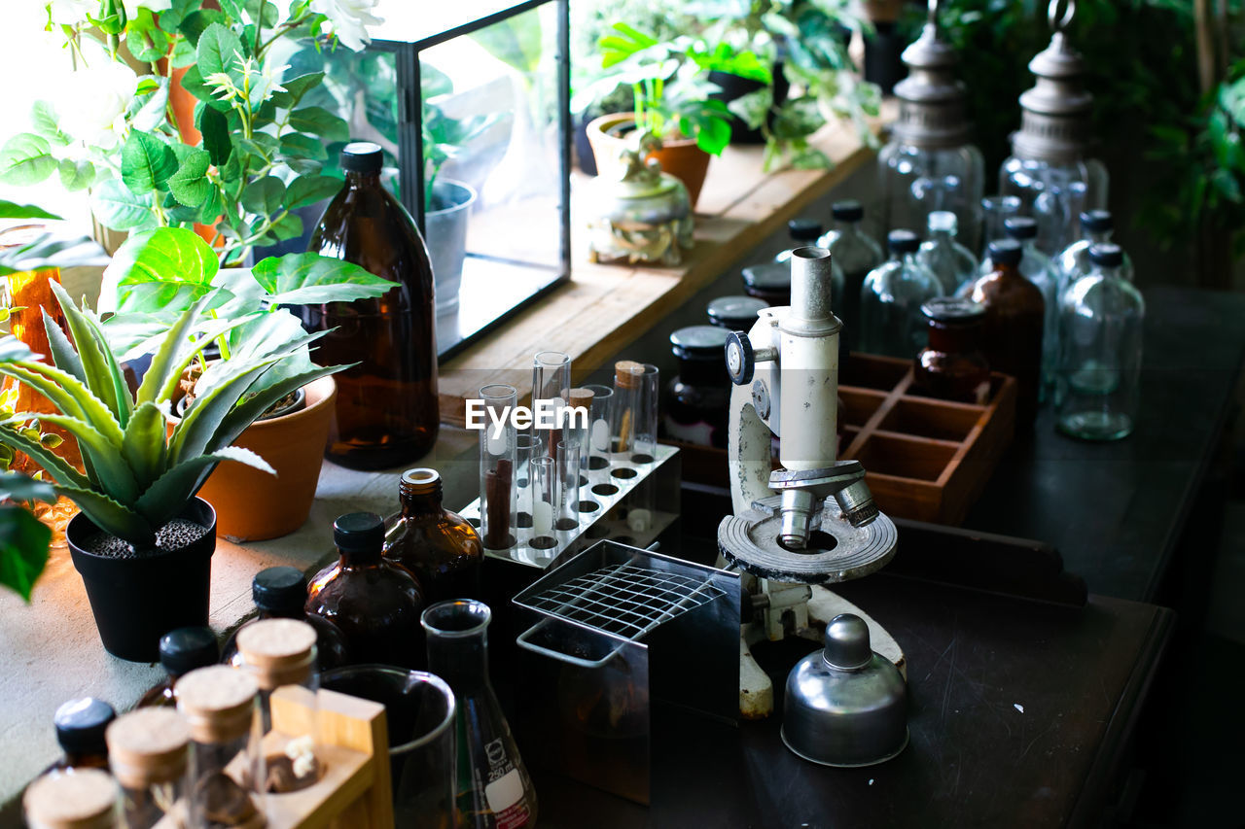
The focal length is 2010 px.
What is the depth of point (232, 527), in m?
1.32
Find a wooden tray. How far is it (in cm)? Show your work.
Pixel: (906, 441)
Endpoints: (674, 443), (1010, 438)
Apparent span = sqrt((1010 - 674)^2 + (443 - 438)^2) = 336 px
Real span ≈ 26.5 cm
Depth = focal length * real span / apparent span = 2010 * 26.5 / 336 = 158.5 cm
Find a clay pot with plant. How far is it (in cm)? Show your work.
Pixel: (231, 345)
Endpoints: (185, 230), (306, 517)
Apparent span = sqrt((306 - 185)^2 + (517 - 230)^2) = 311 px
Real span ≈ 19.1 cm
Depth = focal length * real span / apparent span = 2010 * 19.1 / 311 = 123.4 cm
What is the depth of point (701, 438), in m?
1.57
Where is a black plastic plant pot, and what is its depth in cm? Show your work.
Pixel: (146, 586)
Endpoints: (94, 614), (216, 548)
Apparent span = sqrt((216 - 94)^2 + (614 - 548)^2) = 139 px
Real span ≈ 7.9 cm
Depth = focal length * real span / apparent span = 2010 * 7.9 / 139 = 114.2 cm
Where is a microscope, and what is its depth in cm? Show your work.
Pixel: (807, 483)
Endpoints: (769, 710), (792, 252)
Apparent span = sqrt((792 - 769)^2 + (710 - 252)^2) = 459 px
Real span ≈ 27.5 cm
Depth = focal length * real span / apparent span = 2010 * 27.5 / 459 = 120.4 cm
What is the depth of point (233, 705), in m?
0.95
